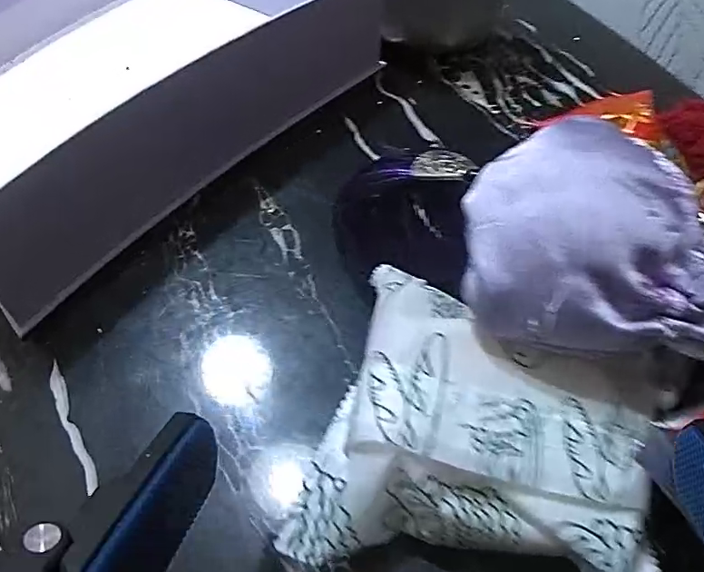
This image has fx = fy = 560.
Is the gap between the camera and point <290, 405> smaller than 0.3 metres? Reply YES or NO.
YES

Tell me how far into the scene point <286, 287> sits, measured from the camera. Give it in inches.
8.0 inches

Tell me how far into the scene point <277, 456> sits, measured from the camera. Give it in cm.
16.6 centimetres

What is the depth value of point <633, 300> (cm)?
10.6 centimetres

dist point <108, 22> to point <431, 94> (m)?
0.234 metres

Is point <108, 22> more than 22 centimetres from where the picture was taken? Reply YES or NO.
YES

